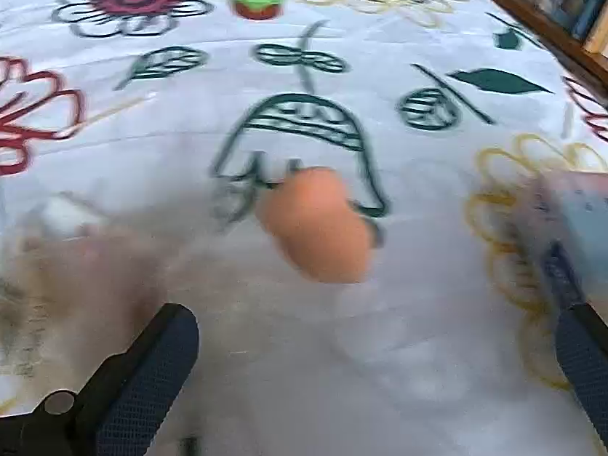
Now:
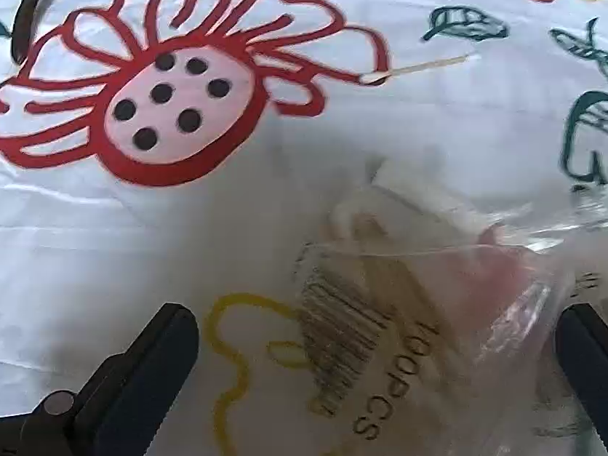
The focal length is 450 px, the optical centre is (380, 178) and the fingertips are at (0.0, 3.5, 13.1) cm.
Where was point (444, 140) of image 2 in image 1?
[111, 171]
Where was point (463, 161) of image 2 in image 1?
[122, 185]
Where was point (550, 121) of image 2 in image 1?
[214, 134]
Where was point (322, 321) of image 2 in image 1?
[6, 312]
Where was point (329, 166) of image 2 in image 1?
[29, 206]
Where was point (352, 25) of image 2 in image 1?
[64, 90]
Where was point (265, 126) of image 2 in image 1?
out of view
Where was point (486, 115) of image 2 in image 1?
[151, 142]
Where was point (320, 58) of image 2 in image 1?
[33, 124]
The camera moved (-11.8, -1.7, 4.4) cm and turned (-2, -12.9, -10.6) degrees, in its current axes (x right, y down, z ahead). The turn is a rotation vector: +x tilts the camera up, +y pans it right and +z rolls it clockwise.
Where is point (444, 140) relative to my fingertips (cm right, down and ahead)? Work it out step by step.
In image 1: (111, 171)
Lens distortion: too large to triangulate
Estimated depth: about 19.0 cm
Right of the camera = (x - centre x) * depth / focal length = (444 - 380) * 19.0 / 450 = 2.7 cm
Down from the camera = (y - centre y) * depth / focal length = (140 - 178) * 19.0 / 450 = -1.6 cm
Offset = (right, down, depth) - fingertips = (2.7, -1.6, 19.0) - (0.0, 3.5, 13.1) = (2.7, -5.1, 5.9) cm
Between the fingers? no
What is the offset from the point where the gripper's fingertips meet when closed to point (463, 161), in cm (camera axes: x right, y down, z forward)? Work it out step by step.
In image 1: (122, 185)
Lens distortion: too large to triangulate
Estimated depth: about 18.5 cm
Right of the camera = (x - centre x) * depth / focal length = (463 - 380) * 18.5 / 450 = 3.4 cm
Down from the camera = (y - centre y) * depth / focal length = (161 - 178) * 18.5 / 450 = -0.7 cm
Offset = (right, down, depth) - fingertips = (3.4, -0.7, 18.5) - (0.0, 3.5, 13.1) = (3.4, -4.2, 5.4) cm
Between the fingers? no
